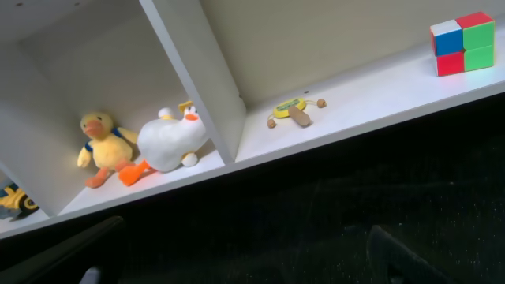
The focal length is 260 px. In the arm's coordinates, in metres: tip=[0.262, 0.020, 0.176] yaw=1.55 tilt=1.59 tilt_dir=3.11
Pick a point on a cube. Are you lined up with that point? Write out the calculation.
Cube: at (446, 31)
Going straight down, the gripper lands: below the image
Gap right in the image ≈ 0.215 m
Gap up in the image ≈ 0.237 m
Image right, in the arm's axes = (cos(yaw), sin(yaw)) = (cos(1.55), sin(1.55)) = (0.021, 1.000)
Image up, in the arm's axes = (-sin(yaw), cos(yaw)) = (-1.000, 0.021)
Move = gap right * image right + gap up * image up = 0.215 * (0.021, 1.000) + 0.237 * (-1.000, 0.021) = (-0.232, 0.220) m
New position = tip + move = (0.262, 0.020) + (-0.232, 0.220) = (0.030, 0.240) m
Distance to move = sqrt((-0.232)^2 + 0.220^2) = 0.320 m
Lined up (within 0.02 m)? 0.320 >= 0.02, so no
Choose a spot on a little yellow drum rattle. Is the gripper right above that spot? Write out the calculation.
Little yellow drum rattle: at (289, 109)
Going straight down, the gripper lands: below the image
Gap right in the image ≈ 0.026 m
Gap up in the image ≈ 0.283 m
Image right, in the arm's axes = (cos(yaw), sin(yaw)) = (cos(1.55), sin(1.55)) = (0.021, 1.000)
Image up, in the arm's axes = (-sin(yaw), cos(yaw)) = (-1.000, 0.021)
Move = gap right * image right + gap up * image up = 0.026 * (0.021, 1.000) + 0.283 * (-1.000, 0.021) = (-0.282, 0.032) m
New position = tip + move = (0.262, 0.020) + (-0.282, 0.032) = (-0.020, 0.052) m
Distance to move = sqrt((-0.282)^2 + 0.032^2) = 0.284 m
Lined up (within 0.02 m)? 0.284 >= 0.02, so no
